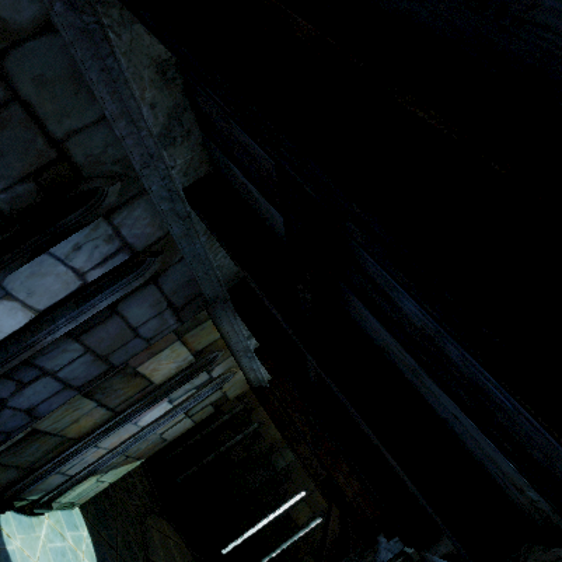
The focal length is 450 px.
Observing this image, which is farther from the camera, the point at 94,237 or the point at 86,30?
the point at 94,237

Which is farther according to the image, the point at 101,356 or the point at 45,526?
the point at 45,526

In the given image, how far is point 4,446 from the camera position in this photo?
4.66m

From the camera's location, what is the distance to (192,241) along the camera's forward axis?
395 cm

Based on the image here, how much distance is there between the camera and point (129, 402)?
18.8ft

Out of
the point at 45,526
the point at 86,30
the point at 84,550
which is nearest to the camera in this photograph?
the point at 86,30

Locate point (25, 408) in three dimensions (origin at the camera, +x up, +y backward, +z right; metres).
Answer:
(-1.32, -4.34, -2.65)

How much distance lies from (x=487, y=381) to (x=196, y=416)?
6.76 meters

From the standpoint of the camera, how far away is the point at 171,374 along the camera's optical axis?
590cm

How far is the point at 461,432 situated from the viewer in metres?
2.19

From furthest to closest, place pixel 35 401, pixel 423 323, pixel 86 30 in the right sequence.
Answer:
pixel 35 401
pixel 86 30
pixel 423 323

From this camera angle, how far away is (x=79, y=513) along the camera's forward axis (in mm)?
7594

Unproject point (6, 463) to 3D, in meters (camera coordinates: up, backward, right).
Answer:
(-2.17, -4.94, -3.28)

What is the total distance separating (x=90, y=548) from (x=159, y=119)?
760 cm

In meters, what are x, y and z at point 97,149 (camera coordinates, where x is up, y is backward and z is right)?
(0.85, -2.80, -1.20)

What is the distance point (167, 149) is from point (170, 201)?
0.58 m

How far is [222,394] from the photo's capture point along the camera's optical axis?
7628mm

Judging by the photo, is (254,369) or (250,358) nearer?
(250,358)

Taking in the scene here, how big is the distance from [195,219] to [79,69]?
148 cm

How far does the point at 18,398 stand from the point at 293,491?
1272 centimetres

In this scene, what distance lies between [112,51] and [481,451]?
269cm

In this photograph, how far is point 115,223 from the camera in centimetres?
333

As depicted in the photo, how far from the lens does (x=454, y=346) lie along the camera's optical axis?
1740mm
